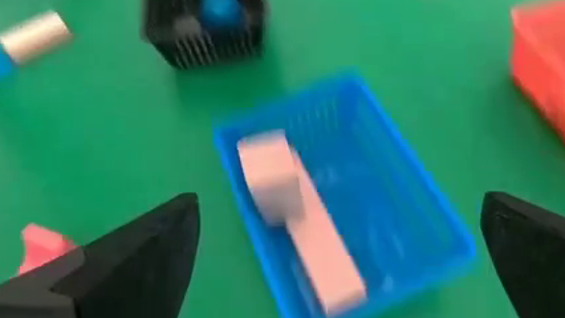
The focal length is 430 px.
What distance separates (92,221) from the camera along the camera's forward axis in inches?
12.79

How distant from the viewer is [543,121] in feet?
1.055

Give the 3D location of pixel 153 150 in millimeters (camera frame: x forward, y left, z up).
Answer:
(352, 104, 7)

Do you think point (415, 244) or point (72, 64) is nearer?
point (415, 244)

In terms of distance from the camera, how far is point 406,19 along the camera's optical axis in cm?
39.4

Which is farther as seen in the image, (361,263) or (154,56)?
(154,56)

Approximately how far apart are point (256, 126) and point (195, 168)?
7.1 cm

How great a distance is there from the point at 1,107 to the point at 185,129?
0.593ft

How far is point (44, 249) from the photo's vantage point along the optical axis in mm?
287

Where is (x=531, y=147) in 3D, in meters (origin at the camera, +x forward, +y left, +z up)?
(0.311, -0.186, 0.008)

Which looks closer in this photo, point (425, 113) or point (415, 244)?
point (415, 244)

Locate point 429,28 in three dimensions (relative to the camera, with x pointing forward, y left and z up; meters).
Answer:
(0.384, -0.136, 0.121)

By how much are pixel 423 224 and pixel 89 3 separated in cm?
41.0

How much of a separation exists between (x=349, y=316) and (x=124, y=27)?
357mm

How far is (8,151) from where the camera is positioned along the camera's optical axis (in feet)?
1.210

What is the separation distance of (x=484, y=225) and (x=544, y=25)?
298mm

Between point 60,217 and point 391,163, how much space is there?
0.248 m

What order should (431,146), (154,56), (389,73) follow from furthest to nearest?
(154,56), (389,73), (431,146)

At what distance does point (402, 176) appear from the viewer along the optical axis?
0.905 feet

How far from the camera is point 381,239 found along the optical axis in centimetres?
29.0

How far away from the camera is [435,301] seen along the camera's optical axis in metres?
0.268

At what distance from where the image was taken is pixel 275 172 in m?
0.240

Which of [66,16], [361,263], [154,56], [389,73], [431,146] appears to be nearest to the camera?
[361,263]
